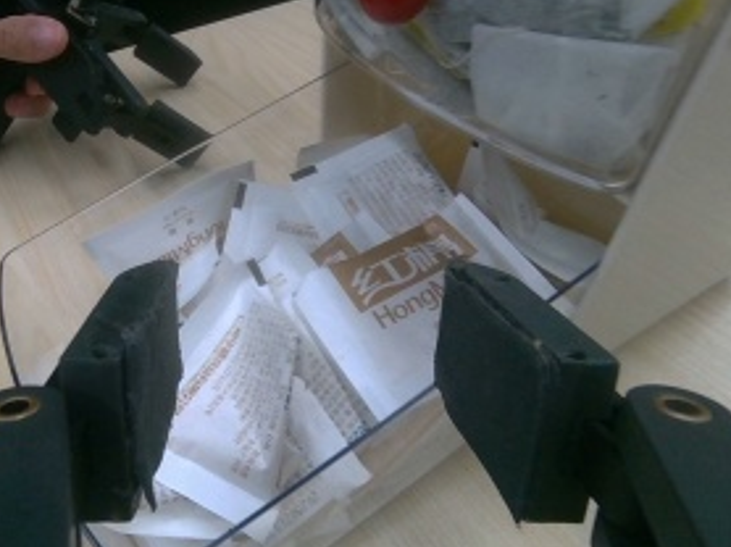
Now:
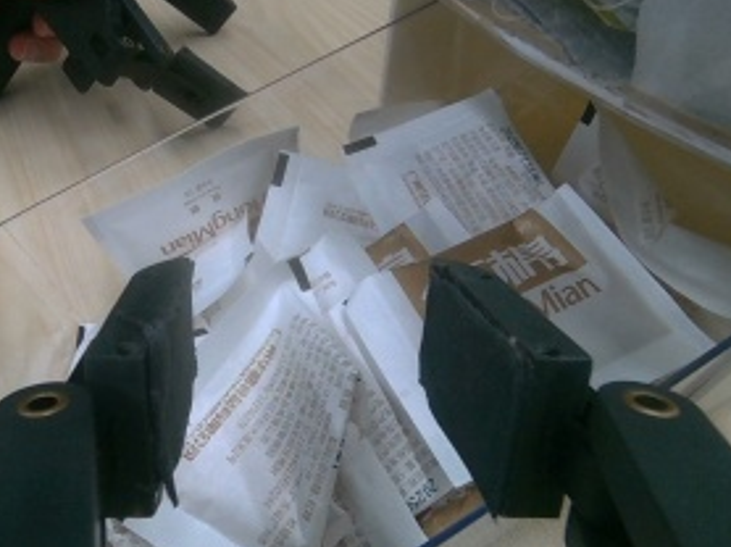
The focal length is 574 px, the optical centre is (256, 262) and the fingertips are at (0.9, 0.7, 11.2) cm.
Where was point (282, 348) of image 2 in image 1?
[245, 328]
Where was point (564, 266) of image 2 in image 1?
[460, 255]
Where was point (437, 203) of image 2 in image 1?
[365, 215]
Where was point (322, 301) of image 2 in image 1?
[276, 294]
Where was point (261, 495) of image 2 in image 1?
[232, 436]
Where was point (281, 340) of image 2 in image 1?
[244, 323]
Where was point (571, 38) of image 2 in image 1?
[437, 86]
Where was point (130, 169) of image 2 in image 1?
[113, 204]
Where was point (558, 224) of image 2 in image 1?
[457, 225]
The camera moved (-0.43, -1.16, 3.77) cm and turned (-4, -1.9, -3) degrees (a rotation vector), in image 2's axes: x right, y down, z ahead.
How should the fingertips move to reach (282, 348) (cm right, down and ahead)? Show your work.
Match in image 1: (245, 328)
Lens distortion: small
Without the rotation = (245, 328) rotated by (4, 1.9, 3) degrees = (262, 287)
Parallax in y = 287 - 348 = -61 px
Pixels from centre = 287 - 262 = 25 px
Depth = (focal length * move down - pixels from centre * move ahead) / parallax = (574 * (-1.16) - 25 * 3.77) / (-61) = (-665.84 - 94.25) / (-61) = -760.09 / (-61) = 12.5 cm
Right of the camera = (x - centre x) * depth / focal length = (282 - 256) * 12.5 / 574 = 0.6 cm
Down from the camera = (y - centre y) * depth / focal length = (348 - 262) * 12.5 / 574 = 1.9 cm
From the fingertips = (right, down, depth) - fingertips = (0.6, 1.9, 12.5) - (0.9, 0.7, 11.2) = (-0.3, 1.2, 1.3) cm
Between the fingers? maybe
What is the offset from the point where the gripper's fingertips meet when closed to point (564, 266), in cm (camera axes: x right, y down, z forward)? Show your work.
Match in image 1: (460, 255)
Lens distortion: small
Without the rotation = (460, 255) rotated by (4, 1.9, 3) degrees = (483, 226)
Parallax in x = 483 - 564 = -81 px
Pixels from centre = 483 - 256 = 227 px
Depth = (focal length * move right - pixels from centre * move ahead) / parallax = (574 * (-0.43) - 227 * 3.77) / (-81) = (-246.82 - 855.79) / (-81) = -1102.61 / (-81) = 13.6 cm
Right of the camera = (x - centre x) * depth / focal length = (564 - 256) * 13.6 / 574 = 7.3 cm
Down from the camera = (y - centre y) * depth / focal length = (266 - 262) * 13.6 / 574 = 0.1 cm
From the fingertips = (right, down, depth) - fingertips = (7.3, 0.1, 13.6) - (0.9, 0.7, 11.2) = (6.4, -0.6, 2.4) cm
Between the fingers? no
